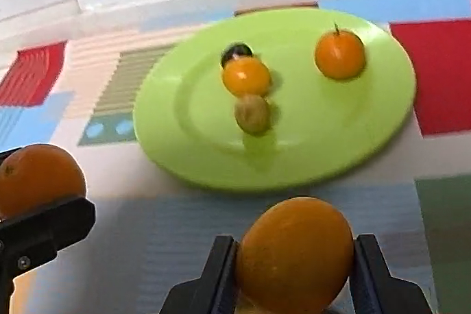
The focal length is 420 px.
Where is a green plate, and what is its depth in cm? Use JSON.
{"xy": [328, 124], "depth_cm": 29.4}
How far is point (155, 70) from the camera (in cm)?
34.8
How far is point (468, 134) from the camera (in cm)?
27.7
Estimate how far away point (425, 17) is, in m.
0.380
